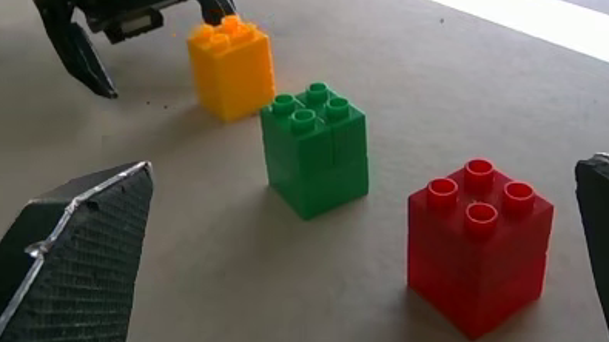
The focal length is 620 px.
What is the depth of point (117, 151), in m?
0.286
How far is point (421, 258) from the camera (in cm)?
18.8
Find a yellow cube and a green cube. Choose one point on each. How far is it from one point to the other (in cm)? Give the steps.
Yellow cube: pixel (233, 68), depth ~ 29.1 cm
Green cube: pixel (315, 150), depth ~ 22.1 cm
Gap across the image ~ 5.2 cm
Depth gap = 29.1 - 22.1 = 7.0 cm
Total distance = sqrt(gap across the image**2 + depth gap**2) = sqrt(5.2**2 + 7.0**2) = 8.7 cm
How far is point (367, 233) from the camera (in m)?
0.225
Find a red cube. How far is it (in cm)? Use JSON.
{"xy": [480, 242], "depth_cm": 16.3}
